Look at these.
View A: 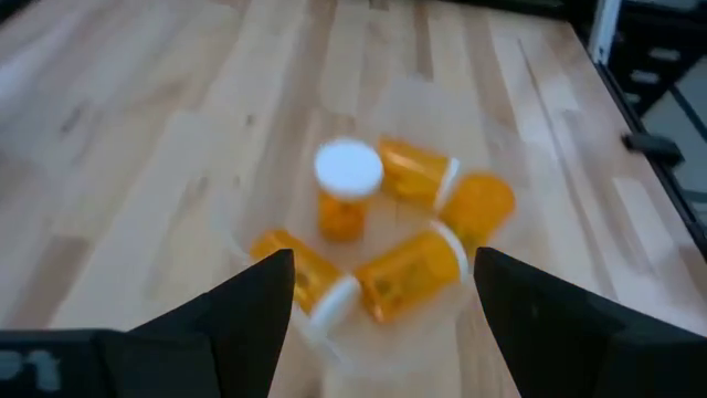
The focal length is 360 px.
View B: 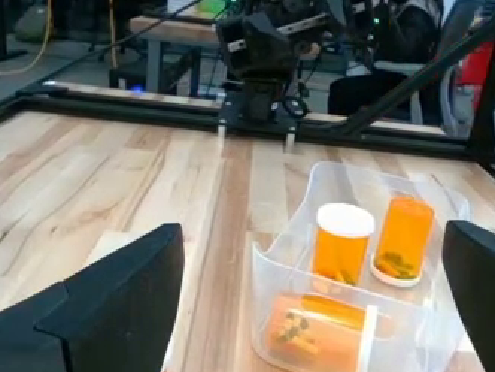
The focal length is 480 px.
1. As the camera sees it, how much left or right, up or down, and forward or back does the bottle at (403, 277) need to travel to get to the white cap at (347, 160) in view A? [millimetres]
left: 36 millimeters, up: 76 millimeters, forward: 13 millimeters
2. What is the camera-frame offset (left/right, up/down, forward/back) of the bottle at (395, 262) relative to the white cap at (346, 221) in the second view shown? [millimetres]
right: 50 millimeters, down: 41 millimeters, forward: 45 millimeters
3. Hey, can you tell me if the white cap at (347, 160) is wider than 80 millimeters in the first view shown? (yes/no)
no
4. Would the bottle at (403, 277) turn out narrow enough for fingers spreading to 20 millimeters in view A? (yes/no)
no
